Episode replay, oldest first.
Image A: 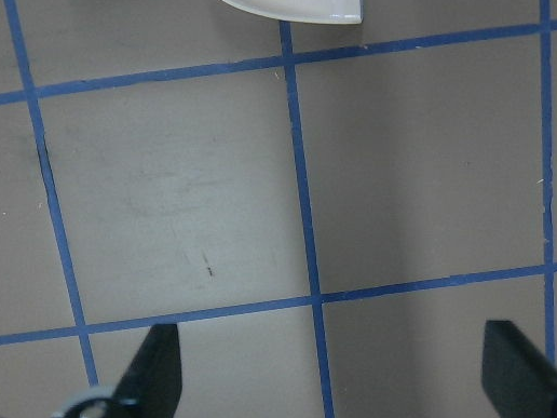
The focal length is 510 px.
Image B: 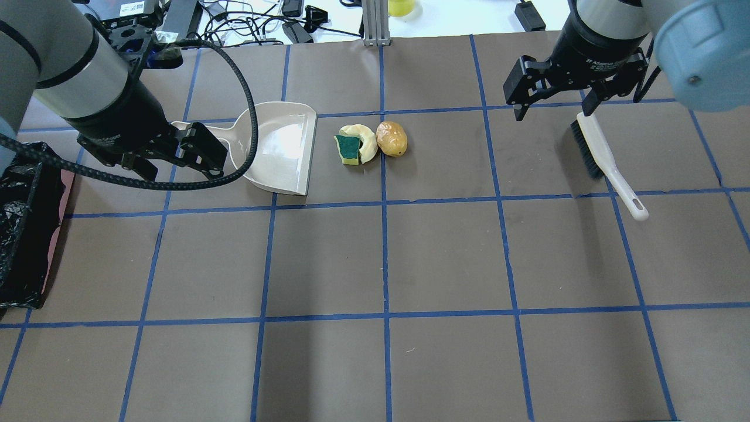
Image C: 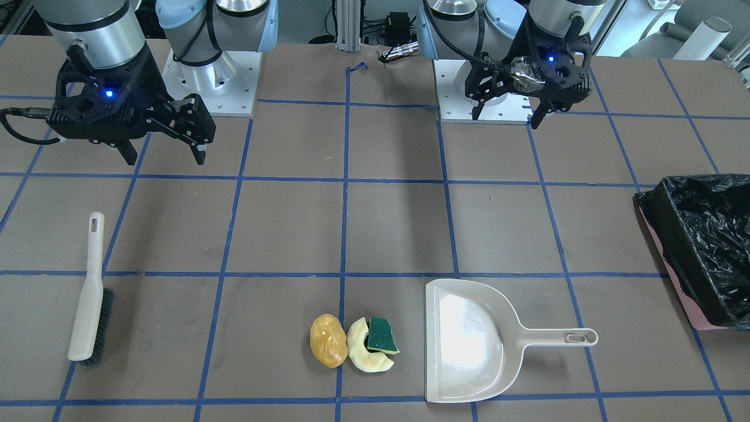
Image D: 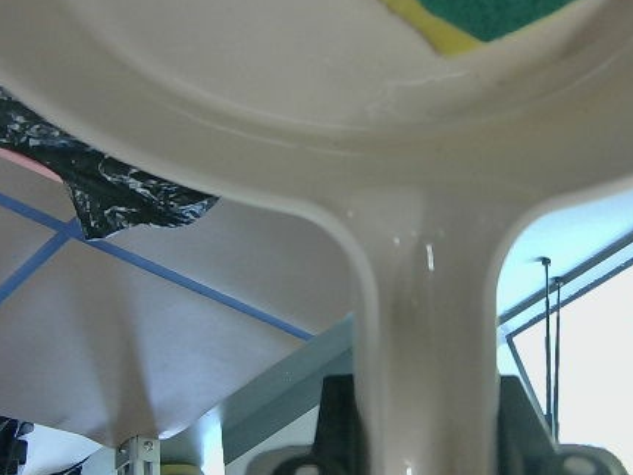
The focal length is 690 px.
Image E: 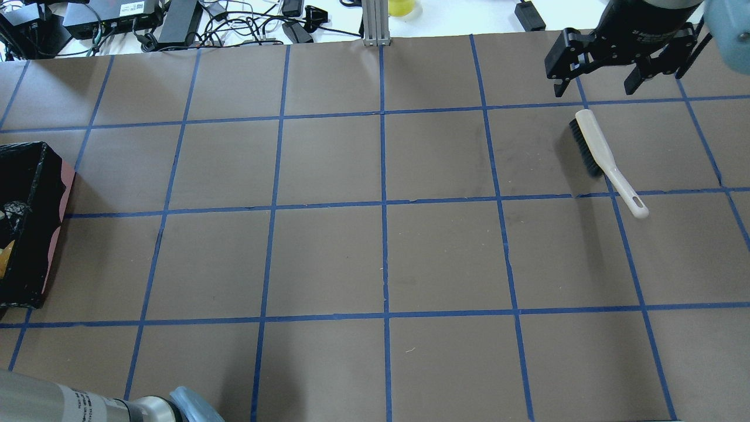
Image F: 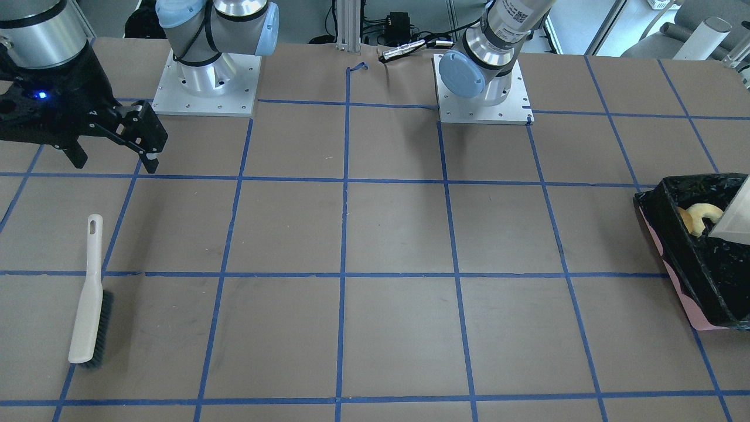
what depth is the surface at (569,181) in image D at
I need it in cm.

14.5 cm

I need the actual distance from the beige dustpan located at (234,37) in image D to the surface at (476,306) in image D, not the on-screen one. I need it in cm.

10.0 cm

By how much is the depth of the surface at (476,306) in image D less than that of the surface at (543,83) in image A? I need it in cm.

32.8 cm

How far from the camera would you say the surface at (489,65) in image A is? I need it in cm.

46.0 cm

